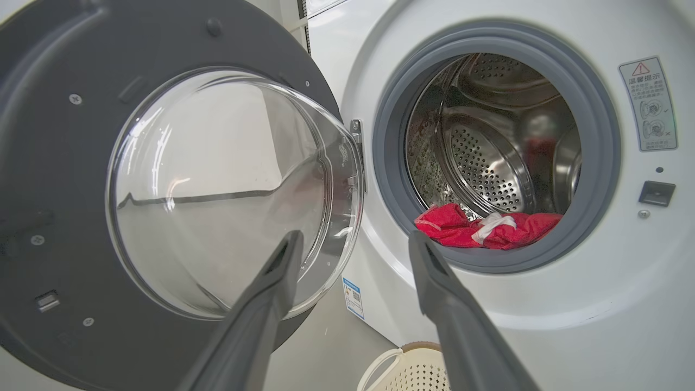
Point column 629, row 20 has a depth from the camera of 21 centimetres.
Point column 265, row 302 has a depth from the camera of 8 centimetres.
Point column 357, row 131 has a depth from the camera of 50 centimetres.
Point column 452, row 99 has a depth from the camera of 71 centimetres.
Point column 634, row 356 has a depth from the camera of 27 centimetres.
